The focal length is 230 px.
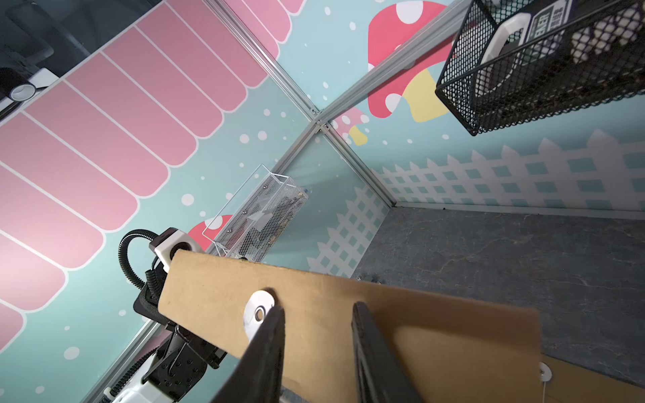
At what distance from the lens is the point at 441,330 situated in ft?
0.269

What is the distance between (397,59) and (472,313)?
0.546 m

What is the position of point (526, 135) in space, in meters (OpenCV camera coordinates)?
(0.387, -0.103, 0.416)

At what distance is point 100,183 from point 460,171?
36.19 inches

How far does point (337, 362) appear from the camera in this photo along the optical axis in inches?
3.87

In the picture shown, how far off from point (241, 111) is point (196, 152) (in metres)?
0.181

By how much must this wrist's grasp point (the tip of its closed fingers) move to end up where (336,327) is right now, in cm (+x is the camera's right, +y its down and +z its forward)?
(0.8, 0.6, 0.8)

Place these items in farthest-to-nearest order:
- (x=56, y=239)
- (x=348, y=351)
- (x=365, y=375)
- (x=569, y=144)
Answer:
(x=56, y=239) > (x=569, y=144) > (x=348, y=351) > (x=365, y=375)

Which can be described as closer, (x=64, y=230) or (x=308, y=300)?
(x=308, y=300)

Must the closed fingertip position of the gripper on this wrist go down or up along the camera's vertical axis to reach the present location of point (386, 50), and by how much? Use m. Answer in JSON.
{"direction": "up", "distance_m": 0.358}

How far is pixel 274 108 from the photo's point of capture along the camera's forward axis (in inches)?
29.35

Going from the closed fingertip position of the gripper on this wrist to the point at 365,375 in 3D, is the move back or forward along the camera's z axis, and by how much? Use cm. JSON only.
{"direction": "back", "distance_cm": 2.3}

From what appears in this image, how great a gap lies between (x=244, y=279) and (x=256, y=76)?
28.52 inches

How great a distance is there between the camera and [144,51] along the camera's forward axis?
0.626 m

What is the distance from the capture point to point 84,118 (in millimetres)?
571

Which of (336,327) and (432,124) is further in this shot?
(432,124)

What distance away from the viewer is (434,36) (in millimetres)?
421

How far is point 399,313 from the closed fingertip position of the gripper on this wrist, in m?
0.033

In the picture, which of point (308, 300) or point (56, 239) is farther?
point (56, 239)

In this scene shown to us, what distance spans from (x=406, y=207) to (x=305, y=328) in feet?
2.649

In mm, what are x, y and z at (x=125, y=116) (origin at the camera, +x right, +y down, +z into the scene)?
(-515, -197, 601)

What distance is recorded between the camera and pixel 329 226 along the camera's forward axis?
30.58 inches

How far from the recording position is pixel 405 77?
0.518 metres

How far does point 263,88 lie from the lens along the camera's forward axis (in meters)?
0.736

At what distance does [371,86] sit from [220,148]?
0.464m

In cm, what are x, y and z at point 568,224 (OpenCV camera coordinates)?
(50.3, 5.5, 45.0)

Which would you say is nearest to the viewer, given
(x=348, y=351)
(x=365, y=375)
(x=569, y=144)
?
(x=365, y=375)
